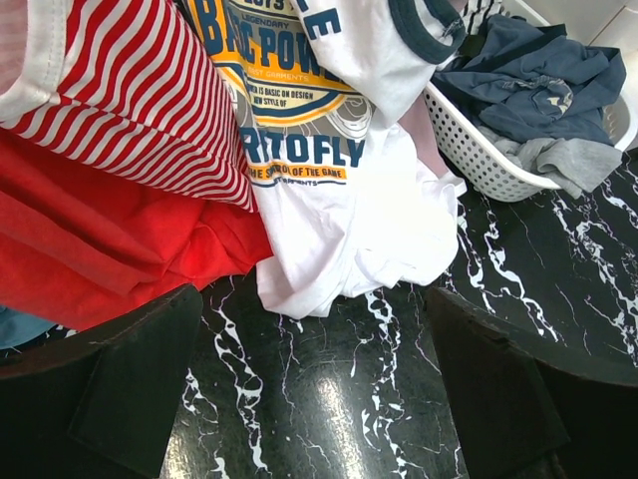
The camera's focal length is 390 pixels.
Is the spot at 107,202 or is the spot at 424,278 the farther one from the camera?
Probably the spot at 424,278.
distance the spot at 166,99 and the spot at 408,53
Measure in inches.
It comes to 6.7 inches.
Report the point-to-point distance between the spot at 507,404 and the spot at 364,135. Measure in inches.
Around 11.9 inches, point to point.
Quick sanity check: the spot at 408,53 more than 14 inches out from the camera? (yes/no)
no
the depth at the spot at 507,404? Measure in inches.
Estimated at 3.5 inches.
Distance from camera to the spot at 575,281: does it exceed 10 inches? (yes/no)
yes
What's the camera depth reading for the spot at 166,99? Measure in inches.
I'd say 8.0 inches.
